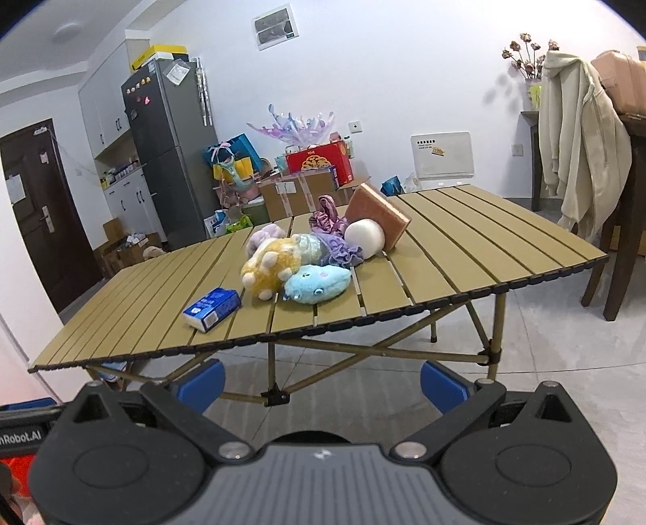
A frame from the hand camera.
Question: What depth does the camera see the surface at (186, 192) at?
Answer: 2.18 metres

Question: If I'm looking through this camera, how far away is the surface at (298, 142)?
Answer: 2.05 metres

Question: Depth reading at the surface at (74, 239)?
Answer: 2.55 metres

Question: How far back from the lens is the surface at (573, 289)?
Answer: 0.95 metres

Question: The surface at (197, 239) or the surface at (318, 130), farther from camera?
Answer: the surface at (197, 239)

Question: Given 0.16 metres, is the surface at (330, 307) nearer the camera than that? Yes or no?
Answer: no

